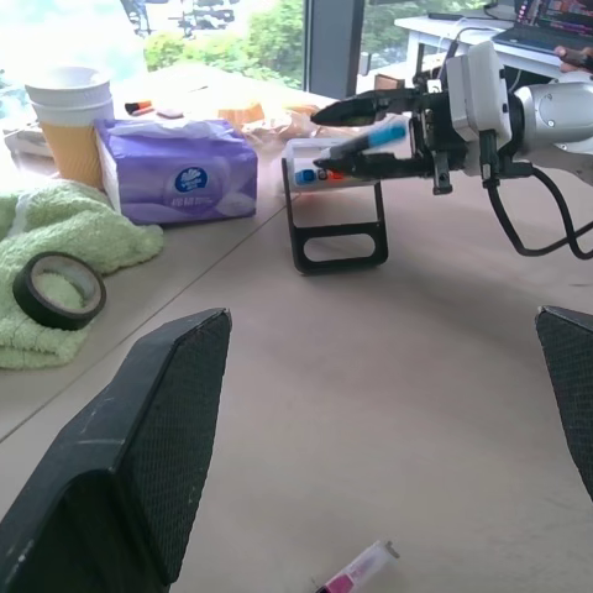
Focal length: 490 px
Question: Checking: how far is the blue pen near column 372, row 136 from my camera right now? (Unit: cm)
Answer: Roughly 33.6 centimeters.

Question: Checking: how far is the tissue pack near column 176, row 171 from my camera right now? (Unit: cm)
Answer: Roughly 38.0 centimeters.

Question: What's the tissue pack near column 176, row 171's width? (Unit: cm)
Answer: Just about 8.3 centimeters.

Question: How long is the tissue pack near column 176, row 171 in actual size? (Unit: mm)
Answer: It's 124 millimeters long.

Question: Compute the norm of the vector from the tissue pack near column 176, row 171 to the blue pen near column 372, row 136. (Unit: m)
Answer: That's roughly 0.158 meters.

